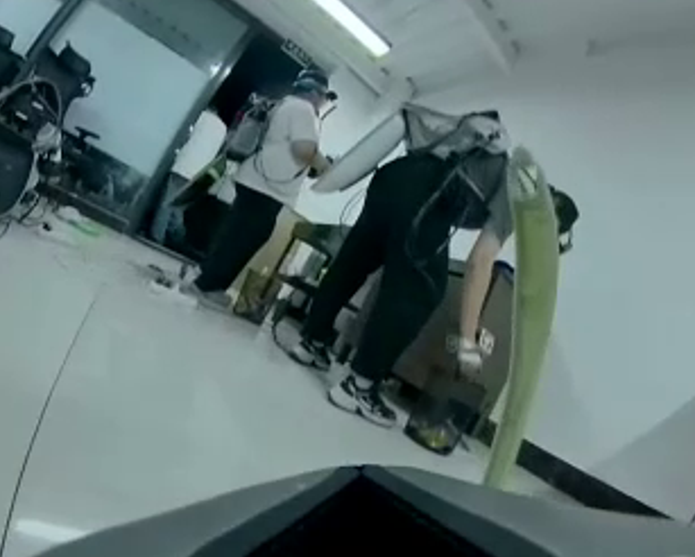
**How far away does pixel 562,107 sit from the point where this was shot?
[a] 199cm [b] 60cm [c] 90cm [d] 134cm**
[a]

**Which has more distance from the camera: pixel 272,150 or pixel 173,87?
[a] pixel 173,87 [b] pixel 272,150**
[a]

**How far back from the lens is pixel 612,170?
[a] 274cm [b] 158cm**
[b]

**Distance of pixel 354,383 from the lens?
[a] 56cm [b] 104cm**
[b]

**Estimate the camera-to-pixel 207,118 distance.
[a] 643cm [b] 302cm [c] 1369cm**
[b]

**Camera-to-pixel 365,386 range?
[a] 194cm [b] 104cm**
[b]

